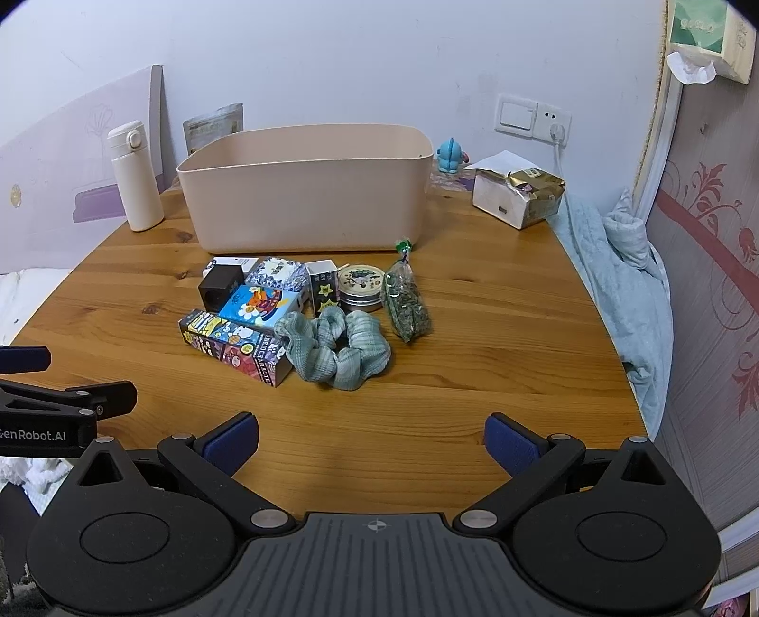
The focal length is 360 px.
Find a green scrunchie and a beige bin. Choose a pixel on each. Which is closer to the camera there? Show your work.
Green scrunchie: pixel (309, 341), depth ≈ 24.1 cm
Beige bin: pixel (317, 187), depth ≈ 33.2 cm
Compare the depths: 24.1 < 33.2
Closer: green scrunchie
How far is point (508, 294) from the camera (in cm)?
35.9
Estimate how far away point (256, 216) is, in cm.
35.5
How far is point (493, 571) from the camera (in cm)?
4.3
